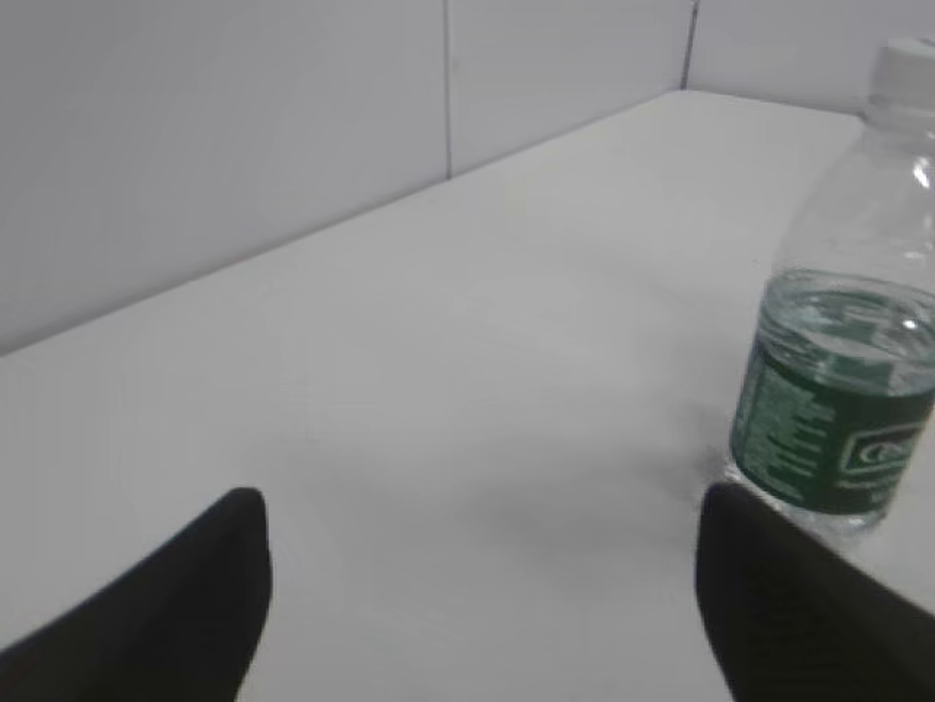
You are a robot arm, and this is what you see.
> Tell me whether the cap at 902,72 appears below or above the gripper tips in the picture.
above
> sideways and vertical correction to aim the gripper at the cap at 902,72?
right: 120 mm and up: 70 mm
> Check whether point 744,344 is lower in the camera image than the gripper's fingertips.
no
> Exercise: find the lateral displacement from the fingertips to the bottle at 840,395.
right: 113 mm
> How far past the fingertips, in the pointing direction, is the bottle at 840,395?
105 mm
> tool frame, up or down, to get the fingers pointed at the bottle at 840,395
down
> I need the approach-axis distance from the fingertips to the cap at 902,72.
120 mm
